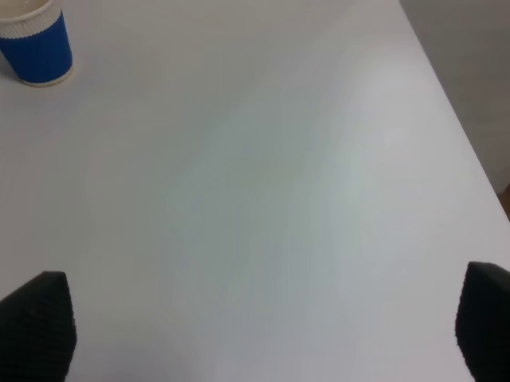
<question>How far left/right, up/down and in/out from the fingertips is the blue cup near <34, 48> in mm? No need to be exact. Digits only. Positive means right and up and forward.</question>
<answer>[-213, +26, +386]</answer>
